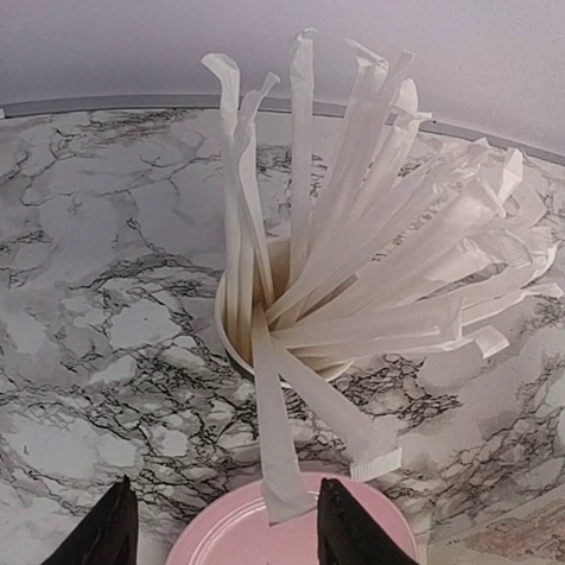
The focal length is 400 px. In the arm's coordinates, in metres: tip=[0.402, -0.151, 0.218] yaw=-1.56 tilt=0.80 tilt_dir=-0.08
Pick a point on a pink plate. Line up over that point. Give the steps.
Pink plate: pixel (230, 537)
Going straight down, the gripper lands at: (206, 460)
Error right in the image ≈ 0.016 m
Error up in the image ≈ -0.061 m
Image right, in the arm's axes = (cos(yaw), sin(yaw)) = (cos(-1.56), sin(-1.56)) = (0.011, -1.000)
Image up, in the arm's axes = (-sin(yaw), cos(yaw)) = (1.000, 0.011)
Move = error right × image right + error up × image up = 0.016 × (0.011, -1.000) + (-0.061) × (1.000, 0.011) = (-0.061, -0.017) m
Goal = tip + move = (0.402, -0.151) + (-0.061, -0.017) = (0.341, -0.168) m
Length of the move = √((-0.061)² + (-0.017)²) = 0.063 m
Lined up before moving (within 0.02 m)? 0.063 ≥ 0.02, so no
